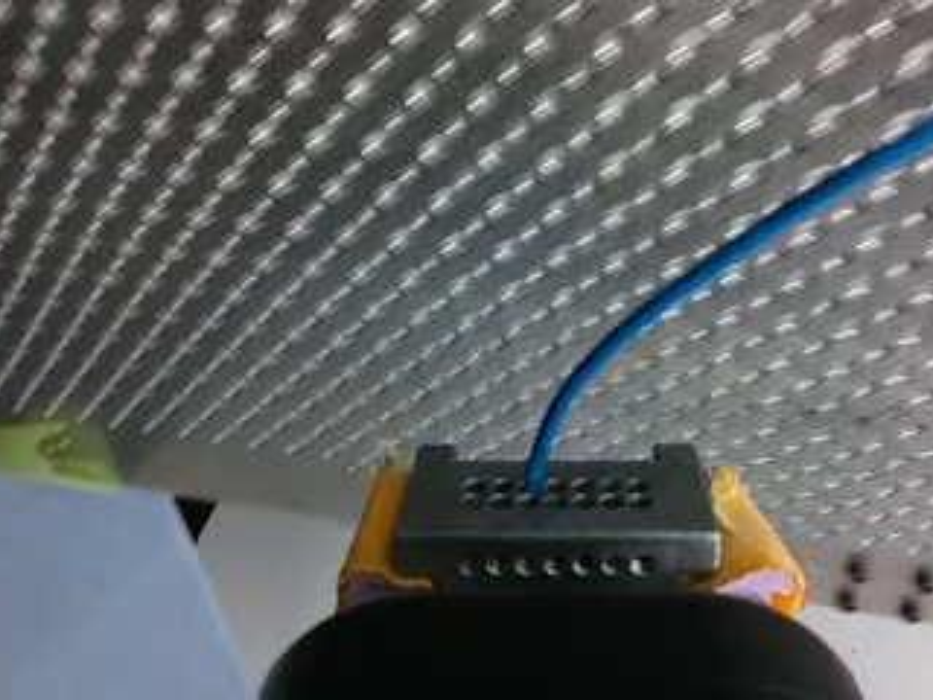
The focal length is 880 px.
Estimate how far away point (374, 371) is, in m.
0.38
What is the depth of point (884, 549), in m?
0.39
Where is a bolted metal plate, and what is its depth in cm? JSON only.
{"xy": [301, 217], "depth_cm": 31.9}
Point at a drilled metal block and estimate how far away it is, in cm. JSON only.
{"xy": [616, 532], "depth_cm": 11.0}
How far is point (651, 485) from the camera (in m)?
0.12
